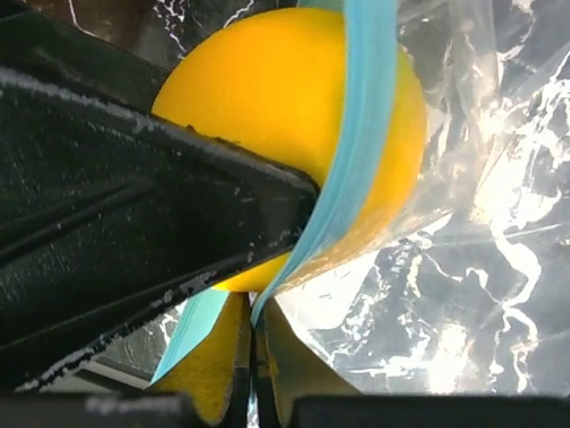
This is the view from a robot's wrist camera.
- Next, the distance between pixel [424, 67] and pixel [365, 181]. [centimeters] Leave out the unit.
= 13.0
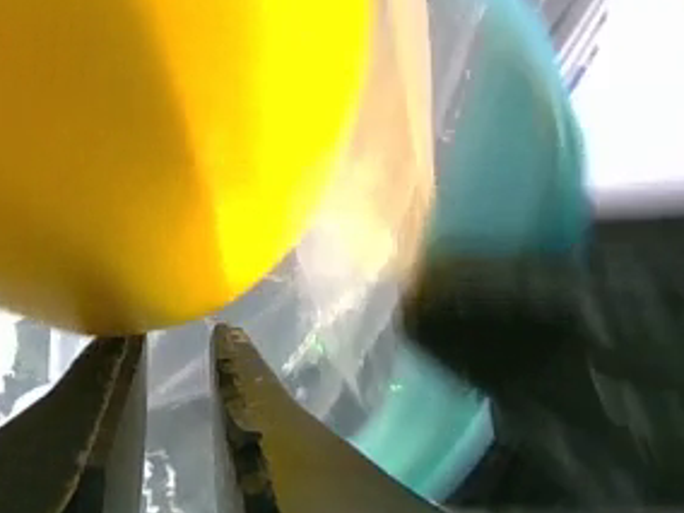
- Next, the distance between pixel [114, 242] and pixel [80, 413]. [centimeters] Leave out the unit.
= 2.4
